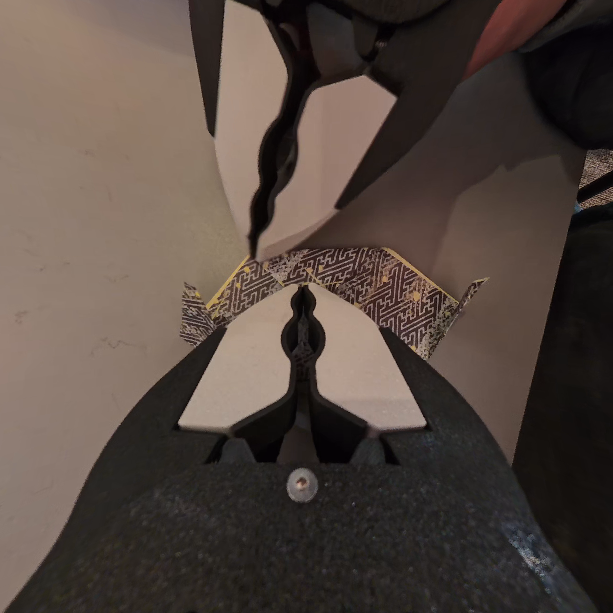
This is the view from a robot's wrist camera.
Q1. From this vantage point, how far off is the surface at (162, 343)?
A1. about 0.140 meters

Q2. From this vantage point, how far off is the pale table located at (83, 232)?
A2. about 0.147 meters

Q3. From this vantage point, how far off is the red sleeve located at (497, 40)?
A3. about 0.089 meters

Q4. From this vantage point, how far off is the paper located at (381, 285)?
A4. about 0.148 meters

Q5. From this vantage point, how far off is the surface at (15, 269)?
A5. about 0.143 meters

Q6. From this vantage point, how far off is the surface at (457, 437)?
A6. about 0.061 meters

